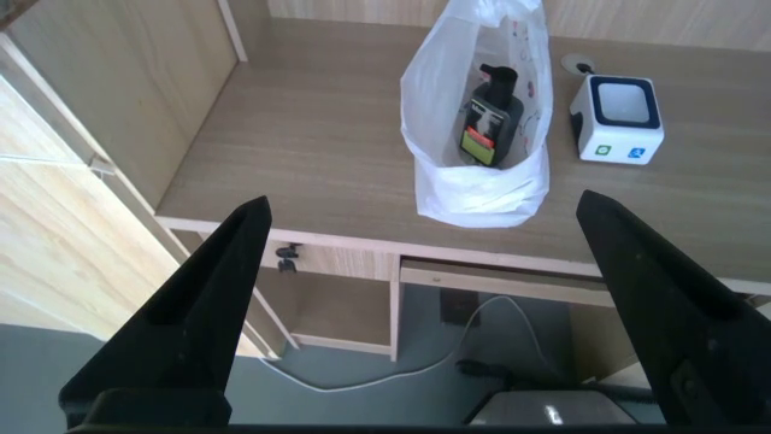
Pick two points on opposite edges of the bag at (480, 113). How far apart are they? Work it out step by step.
Real size ≈ 16.5 cm
Edges: (401, 113), (551, 113)
Size in the image = 551 − 401 = 150 px
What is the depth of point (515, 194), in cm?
42.3
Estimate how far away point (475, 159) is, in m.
0.543
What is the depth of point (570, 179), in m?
0.535
